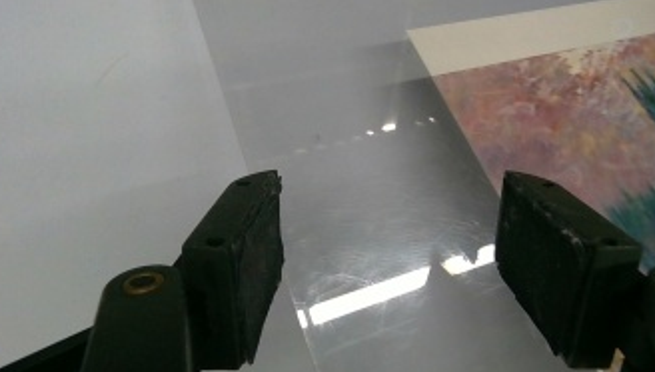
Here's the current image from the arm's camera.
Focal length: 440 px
Input: Hey, which is nearer the camera, the sheet at (378, 265) or point (572, 327)?
Output: point (572, 327)
Input: What is the distance between the camera and point (512, 233)?
Output: 9.4 centimetres
Input: Depth ordering question: point (286, 327) in front of point (470, 185) relative to the camera? True or false?
Output: true
Input: Which sits closer to the camera, point (626, 289) or point (432, 277), in this frame?
Output: point (626, 289)
